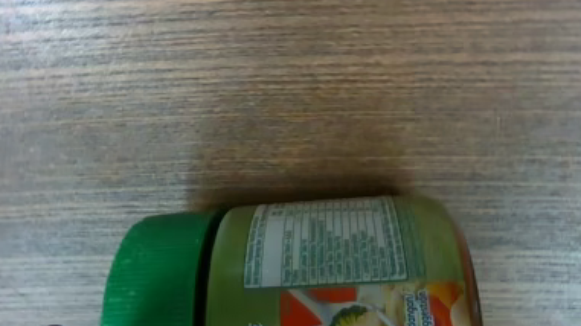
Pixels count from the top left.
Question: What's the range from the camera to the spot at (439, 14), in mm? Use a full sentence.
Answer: In this image, the depth of the spot at (439, 14) is roughly 136 mm.

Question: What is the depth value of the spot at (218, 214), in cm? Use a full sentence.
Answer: The z-distance from the camera to the spot at (218, 214) is 12.8 cm.

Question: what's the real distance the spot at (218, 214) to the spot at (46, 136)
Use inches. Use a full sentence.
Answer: A string stretched from the spot at (218, 214) to the spot at (46, 136) would measure 2.8 in.

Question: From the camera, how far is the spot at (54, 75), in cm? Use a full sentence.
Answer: The spot at (54, 75) lies at roughly 15.2 cm from the camera.

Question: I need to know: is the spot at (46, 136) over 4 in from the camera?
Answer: yes

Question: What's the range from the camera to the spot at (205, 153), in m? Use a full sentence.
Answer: Along the camera's viewing axis, the spot at (205, 153) is 0.156 m out.

